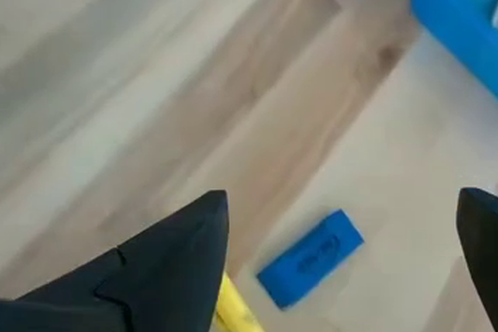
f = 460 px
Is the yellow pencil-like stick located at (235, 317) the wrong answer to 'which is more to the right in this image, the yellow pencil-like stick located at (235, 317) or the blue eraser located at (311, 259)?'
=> Yes
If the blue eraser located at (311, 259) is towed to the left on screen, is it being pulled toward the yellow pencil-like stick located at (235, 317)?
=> Yes
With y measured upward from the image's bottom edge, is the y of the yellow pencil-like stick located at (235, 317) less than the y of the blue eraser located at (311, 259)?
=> Yes
